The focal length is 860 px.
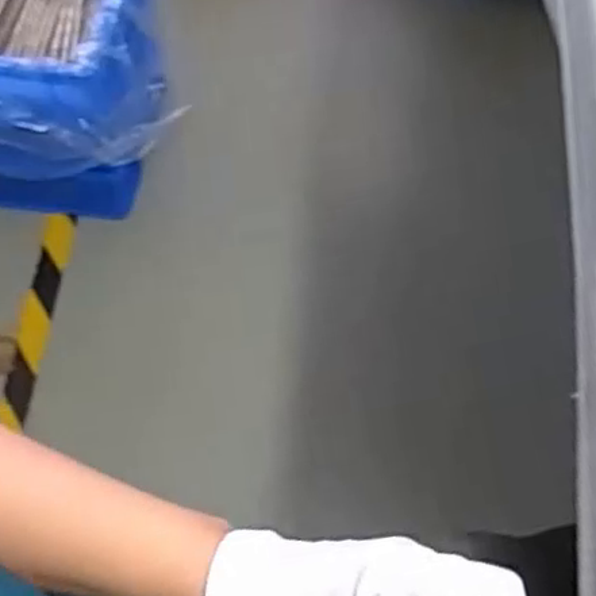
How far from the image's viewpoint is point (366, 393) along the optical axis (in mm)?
1128

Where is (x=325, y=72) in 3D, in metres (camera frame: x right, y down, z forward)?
(0.054, -0.442, 1.680)

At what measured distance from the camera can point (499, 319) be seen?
1.041 meters

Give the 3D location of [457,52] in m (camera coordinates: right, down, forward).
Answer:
(0.293, -0.451, 1.564)

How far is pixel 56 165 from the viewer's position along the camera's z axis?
1134mm

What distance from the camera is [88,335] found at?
124.3 centimetres

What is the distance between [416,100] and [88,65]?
0.785 m

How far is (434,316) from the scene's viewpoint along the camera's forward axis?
1.078 metres

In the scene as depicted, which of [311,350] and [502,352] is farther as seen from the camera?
[311,350]

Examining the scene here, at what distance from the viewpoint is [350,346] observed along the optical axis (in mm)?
1131

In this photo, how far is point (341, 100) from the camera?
5.558ft

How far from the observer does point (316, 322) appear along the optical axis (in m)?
1.148

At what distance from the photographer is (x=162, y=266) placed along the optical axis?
4.113 feet

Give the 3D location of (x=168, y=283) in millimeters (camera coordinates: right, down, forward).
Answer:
(-186, -22, 1249)

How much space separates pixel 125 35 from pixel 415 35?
652mm

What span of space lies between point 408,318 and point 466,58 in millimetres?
687

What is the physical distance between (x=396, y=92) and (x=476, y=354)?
2.494 feet

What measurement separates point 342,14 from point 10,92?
0.749m

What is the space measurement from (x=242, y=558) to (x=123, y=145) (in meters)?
0.858
